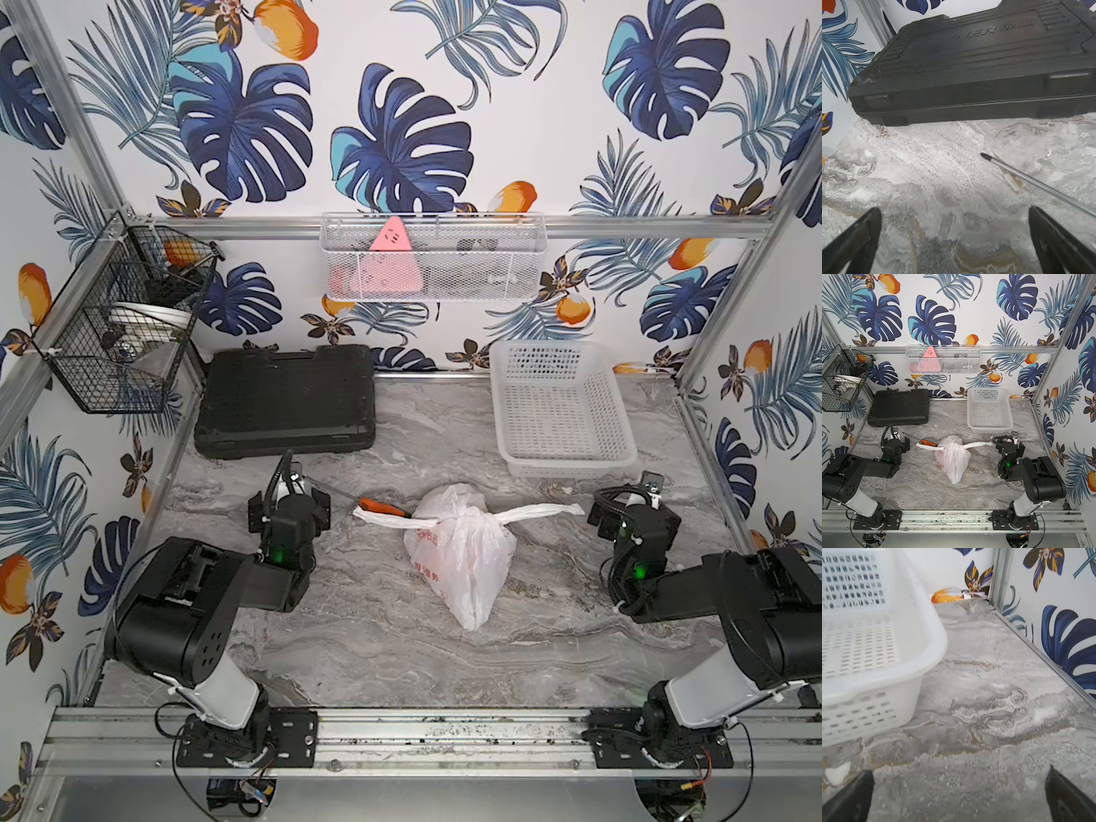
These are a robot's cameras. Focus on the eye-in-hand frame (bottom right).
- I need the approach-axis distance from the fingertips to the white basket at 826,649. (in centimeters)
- 20.8cm.
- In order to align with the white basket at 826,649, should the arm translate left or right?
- Left.
